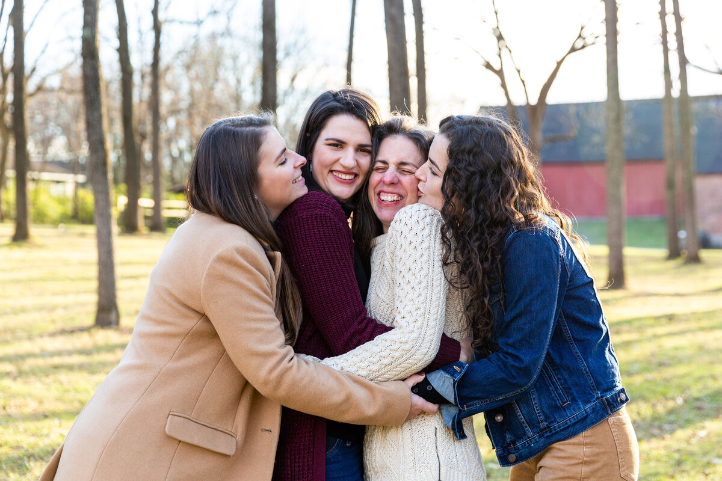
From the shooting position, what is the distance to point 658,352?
8883 mm

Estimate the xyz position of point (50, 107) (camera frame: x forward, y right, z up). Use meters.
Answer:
(41.44, -20.68, 8.87)

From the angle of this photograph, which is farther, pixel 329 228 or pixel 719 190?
pixel 719 190

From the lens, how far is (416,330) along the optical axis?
2461mm

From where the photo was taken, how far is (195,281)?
7.25 feet

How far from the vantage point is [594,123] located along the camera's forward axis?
144ft

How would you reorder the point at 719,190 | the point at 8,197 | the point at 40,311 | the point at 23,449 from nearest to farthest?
1. the point at 23,449
2. the point at 40,311
3. the point at 8,197
4. the point at 719,190

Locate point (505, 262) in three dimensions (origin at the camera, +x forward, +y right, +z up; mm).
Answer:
(2420, 560, -85)

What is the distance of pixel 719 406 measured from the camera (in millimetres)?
6633

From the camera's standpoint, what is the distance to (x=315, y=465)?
246cm

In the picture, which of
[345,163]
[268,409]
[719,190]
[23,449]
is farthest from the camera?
[719,190]

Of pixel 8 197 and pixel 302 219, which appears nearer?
pixel 302 219

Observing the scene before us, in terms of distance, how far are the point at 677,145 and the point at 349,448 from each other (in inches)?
1661

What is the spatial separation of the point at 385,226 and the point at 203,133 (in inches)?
46.6

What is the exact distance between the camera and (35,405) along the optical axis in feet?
19.9

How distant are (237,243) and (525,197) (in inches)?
47.2

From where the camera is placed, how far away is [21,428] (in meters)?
5.45

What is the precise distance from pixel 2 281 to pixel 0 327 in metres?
4.18

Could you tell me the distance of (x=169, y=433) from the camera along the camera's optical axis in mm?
2162

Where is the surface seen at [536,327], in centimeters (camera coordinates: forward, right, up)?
(232, 65, -33)

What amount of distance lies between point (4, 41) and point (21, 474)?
73.4ft

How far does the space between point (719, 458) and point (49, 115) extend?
153 feet

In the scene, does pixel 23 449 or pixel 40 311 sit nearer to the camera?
pixel 23 449
